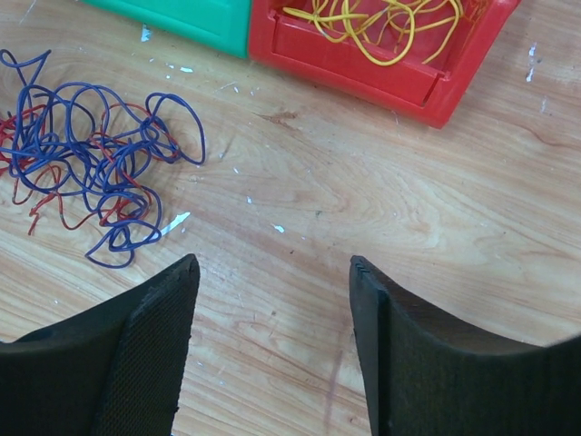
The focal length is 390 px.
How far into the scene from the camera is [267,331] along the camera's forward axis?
232 millimetres

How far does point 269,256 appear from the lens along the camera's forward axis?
23.8cm

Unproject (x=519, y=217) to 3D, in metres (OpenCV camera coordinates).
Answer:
(0.134, 0.000, 0.227)

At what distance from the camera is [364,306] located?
0.119m

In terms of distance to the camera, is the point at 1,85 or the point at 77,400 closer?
the point at 77,400

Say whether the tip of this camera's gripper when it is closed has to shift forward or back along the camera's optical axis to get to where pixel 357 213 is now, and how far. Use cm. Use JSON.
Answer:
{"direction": "forward", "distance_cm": 8.8}

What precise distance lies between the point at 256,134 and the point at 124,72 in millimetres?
105

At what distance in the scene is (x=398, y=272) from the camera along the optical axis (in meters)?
0.230

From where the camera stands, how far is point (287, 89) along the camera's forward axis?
0.829 ft

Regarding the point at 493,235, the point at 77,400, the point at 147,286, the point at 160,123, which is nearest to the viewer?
the point at 77,400

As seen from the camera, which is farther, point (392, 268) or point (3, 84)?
point (3, 84)

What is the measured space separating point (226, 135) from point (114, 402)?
19.7 centimetres

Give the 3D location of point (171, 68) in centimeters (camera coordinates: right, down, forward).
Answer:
(-8.1, -10.1, 26.3)

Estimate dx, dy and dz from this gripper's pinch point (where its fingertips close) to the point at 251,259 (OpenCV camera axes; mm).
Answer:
(-18, 6, 90)

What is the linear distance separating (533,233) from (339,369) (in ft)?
0.451

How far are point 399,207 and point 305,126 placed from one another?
78mm

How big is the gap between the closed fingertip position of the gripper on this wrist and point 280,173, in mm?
107

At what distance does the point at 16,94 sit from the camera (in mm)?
272

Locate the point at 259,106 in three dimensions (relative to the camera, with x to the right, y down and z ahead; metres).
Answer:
(-0.020, -0.072, 0.253)

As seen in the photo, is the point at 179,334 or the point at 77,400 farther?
the point at 179,334

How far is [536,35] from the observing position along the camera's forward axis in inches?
9.52

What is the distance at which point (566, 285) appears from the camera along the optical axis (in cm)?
22.0

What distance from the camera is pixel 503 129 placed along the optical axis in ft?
0.772

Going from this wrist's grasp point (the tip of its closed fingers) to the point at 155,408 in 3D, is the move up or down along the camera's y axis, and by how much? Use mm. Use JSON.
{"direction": "down", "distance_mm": 30}

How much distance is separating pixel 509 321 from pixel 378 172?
11.3 cm

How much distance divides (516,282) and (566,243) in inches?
1.45

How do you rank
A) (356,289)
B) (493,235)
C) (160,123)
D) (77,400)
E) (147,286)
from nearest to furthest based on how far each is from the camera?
1. (77,400)
2. (147,286)
3. (356,289)
4. (493,235)
5. (160,123)
